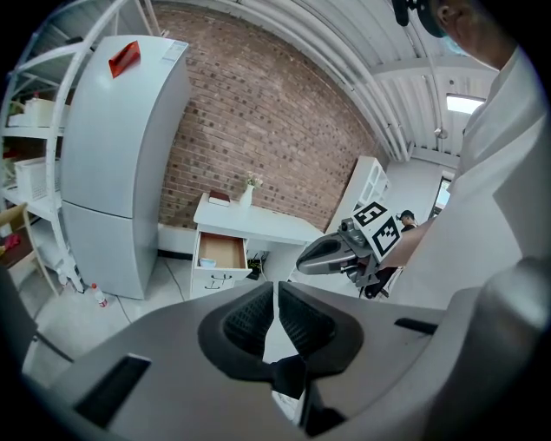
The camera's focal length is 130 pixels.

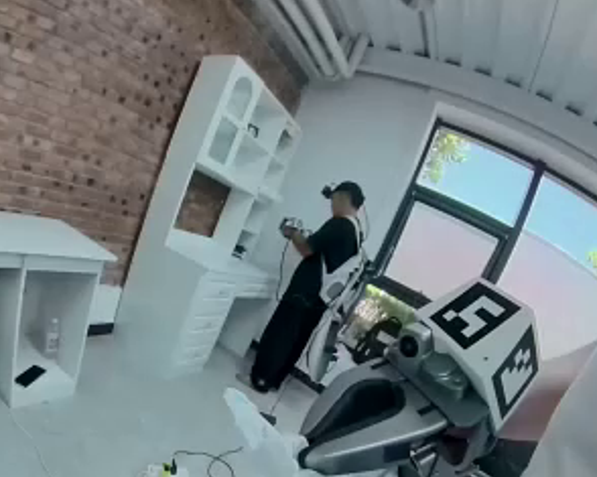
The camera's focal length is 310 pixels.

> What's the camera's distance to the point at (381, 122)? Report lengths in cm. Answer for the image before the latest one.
approximately 156 centimeters
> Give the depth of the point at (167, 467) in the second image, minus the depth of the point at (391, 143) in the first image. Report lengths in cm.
-84 centimeters
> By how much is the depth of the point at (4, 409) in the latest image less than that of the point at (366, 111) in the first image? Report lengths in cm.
67 centimeters
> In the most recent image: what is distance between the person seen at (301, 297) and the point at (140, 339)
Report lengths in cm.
approximately 123 centimeters
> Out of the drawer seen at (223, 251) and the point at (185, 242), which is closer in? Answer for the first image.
the drawer seen at (223, 251)
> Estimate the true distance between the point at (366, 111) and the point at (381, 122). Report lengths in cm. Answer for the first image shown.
approximately 36 centimeters
